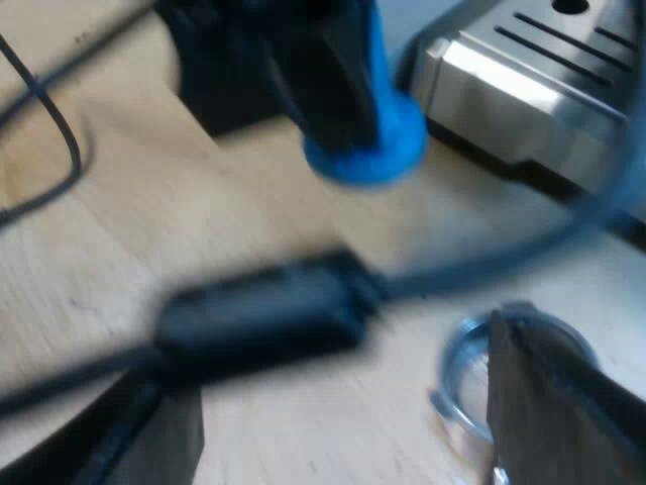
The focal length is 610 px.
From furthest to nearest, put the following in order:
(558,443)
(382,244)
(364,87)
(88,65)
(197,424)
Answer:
1. (88,65)
2. (382,244)
3. (364,87)
4. (197,424)
5. (558,443)

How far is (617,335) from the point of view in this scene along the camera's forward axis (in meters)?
0.279

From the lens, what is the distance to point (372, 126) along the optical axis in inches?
8.64

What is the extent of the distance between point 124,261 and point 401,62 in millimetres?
183

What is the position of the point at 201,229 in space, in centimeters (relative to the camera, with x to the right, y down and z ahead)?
(-7.2, -1.3, 33.8)

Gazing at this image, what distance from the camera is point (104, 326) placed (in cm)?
30.4

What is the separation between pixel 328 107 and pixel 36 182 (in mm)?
243

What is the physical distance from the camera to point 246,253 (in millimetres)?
325

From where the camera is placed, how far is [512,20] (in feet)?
1.074

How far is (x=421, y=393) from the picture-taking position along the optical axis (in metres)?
0.269

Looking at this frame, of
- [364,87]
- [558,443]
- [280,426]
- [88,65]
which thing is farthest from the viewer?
[88,65]

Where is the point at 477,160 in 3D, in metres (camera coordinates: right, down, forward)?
(0.083, -0.053, 0.351)

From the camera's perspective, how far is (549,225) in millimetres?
320

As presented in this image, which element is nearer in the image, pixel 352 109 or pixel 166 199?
pixel 352 109

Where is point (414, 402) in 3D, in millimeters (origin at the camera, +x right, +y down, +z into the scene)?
(35, 64, 267)

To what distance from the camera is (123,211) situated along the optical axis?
1.153 ft

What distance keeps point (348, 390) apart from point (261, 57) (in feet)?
0.538

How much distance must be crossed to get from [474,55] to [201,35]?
0.195 m

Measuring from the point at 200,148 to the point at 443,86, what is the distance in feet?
0.499

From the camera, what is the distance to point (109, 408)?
0.084 meters

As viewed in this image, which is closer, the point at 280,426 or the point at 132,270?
the point at 280,426

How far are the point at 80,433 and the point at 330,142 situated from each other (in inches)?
6.50
